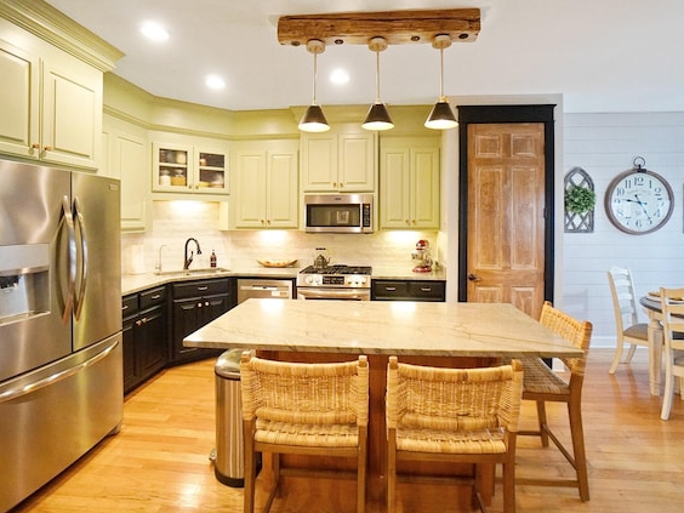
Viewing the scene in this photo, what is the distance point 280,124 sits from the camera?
4.54 m

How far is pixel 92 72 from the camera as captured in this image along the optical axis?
2924 millimetres

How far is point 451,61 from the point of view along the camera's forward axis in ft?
10.2

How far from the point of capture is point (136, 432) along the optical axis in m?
2.83

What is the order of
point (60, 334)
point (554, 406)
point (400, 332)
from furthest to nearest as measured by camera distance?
1. point (554, 406)
2. point (60, 334)
3. point (400, 332)

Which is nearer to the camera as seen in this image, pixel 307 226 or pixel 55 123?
pixel 55 123

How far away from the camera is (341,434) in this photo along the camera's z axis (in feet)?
5.17

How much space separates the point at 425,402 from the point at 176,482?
5.31ft

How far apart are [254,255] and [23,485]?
10.4 ft

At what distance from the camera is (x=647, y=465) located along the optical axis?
2.34 metres

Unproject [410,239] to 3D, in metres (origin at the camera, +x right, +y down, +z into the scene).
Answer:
(0.80, -0.20, 4.69)

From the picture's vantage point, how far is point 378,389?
2000 millimetres

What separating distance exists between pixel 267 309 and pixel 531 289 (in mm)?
2674

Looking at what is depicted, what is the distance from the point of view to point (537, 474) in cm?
226

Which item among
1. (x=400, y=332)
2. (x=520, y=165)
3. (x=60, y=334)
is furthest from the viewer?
(x=520, y=165)

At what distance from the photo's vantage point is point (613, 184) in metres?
4.53

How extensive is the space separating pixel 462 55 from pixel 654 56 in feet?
4.92

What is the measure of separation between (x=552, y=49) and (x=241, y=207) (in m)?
3.32

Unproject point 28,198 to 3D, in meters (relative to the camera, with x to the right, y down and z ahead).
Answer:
(-1.53, -0.28, 2.05)

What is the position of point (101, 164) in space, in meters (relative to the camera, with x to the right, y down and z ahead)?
(-2.00, -0.77, 3.45)

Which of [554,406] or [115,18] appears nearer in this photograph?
[115,18]

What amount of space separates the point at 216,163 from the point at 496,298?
3.31 meters

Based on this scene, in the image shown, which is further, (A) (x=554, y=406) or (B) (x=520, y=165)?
(B) (x=520, y=165)
